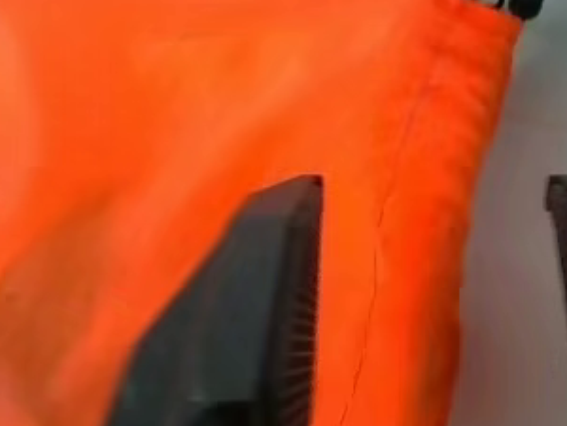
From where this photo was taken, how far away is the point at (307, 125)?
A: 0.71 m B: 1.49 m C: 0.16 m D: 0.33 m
C

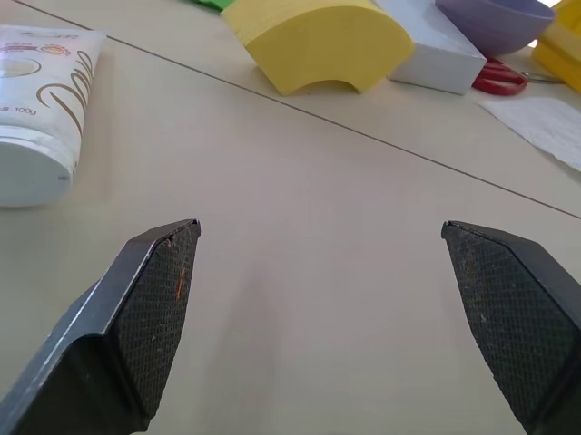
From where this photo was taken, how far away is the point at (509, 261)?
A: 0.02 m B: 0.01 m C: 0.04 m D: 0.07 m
D

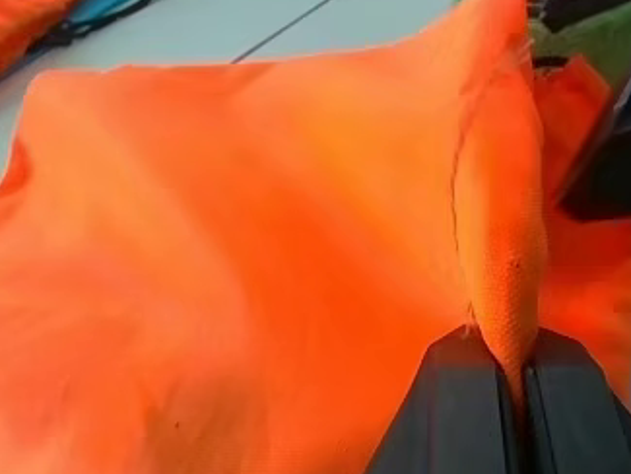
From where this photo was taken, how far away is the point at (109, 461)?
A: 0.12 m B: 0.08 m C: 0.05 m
A

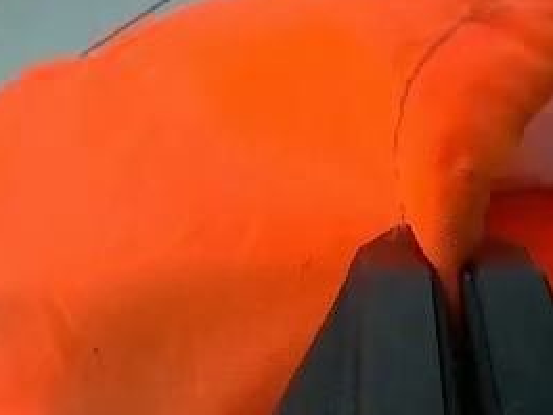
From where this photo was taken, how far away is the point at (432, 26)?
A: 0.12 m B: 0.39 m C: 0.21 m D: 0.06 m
A

